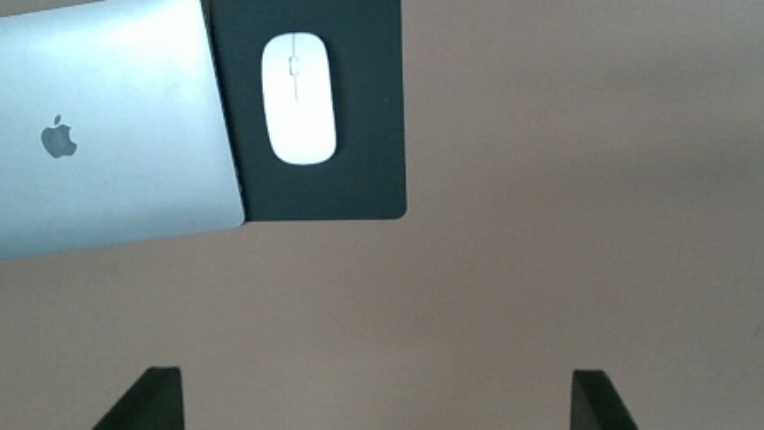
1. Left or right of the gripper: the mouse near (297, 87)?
left
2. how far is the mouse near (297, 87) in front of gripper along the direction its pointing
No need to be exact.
0.41 m
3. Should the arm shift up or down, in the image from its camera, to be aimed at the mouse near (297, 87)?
up
